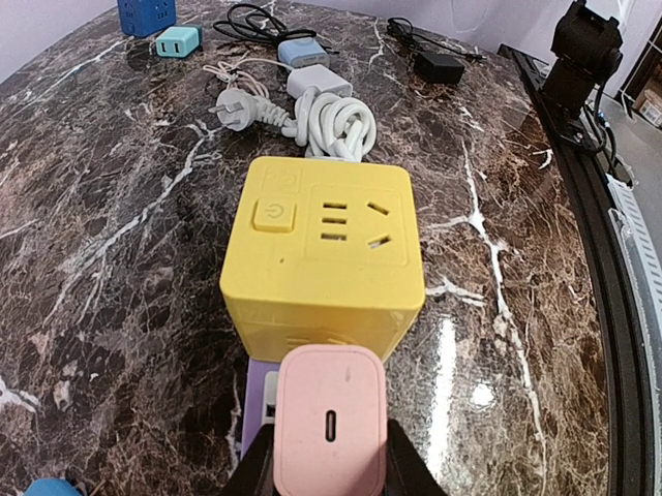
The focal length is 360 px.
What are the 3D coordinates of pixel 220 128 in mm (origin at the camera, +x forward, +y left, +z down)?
(271, 83, -99)

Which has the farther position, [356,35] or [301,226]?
[356,35]

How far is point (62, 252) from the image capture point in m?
0.189

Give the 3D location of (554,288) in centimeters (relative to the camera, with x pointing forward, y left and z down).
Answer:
(22.1, -17.1, 2.9)

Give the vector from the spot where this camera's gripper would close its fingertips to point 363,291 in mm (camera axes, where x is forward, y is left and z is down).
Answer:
(6, -9, -42)

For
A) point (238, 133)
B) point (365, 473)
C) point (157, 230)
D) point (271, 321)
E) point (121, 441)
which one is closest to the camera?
point (365, 473)

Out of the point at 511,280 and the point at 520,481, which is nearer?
the point at 520,481

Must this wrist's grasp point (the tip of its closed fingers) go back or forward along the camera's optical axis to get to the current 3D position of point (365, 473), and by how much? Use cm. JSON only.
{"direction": "back", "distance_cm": 2.0}

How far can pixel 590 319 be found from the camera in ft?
0.687

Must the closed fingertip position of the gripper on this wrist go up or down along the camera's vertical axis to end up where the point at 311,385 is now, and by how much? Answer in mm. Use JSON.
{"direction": "up", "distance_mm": 20}

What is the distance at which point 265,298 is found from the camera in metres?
0.096

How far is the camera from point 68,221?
0.203 m

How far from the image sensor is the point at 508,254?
0.765ft

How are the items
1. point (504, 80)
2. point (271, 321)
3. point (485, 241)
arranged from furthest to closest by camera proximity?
point (504, 80) → point (485, 241) → point (271, 321)

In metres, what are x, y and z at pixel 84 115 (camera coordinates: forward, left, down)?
(0.269, 0.227, -0.128)

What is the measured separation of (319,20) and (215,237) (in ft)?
1.343

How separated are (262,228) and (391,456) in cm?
7.3

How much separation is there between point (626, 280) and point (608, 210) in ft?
0.290

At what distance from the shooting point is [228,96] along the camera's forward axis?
248 millimetres

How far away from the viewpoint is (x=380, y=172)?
0.411 feet

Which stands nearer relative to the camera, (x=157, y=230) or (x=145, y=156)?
(x=157, y=230)

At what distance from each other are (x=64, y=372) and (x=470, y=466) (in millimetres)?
221

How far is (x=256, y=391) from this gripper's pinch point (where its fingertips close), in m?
0.040

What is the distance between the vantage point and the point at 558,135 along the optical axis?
0.338 metres

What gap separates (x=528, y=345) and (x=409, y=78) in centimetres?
31.1

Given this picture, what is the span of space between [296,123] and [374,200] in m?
0.149

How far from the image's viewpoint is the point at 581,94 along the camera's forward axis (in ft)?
1.121
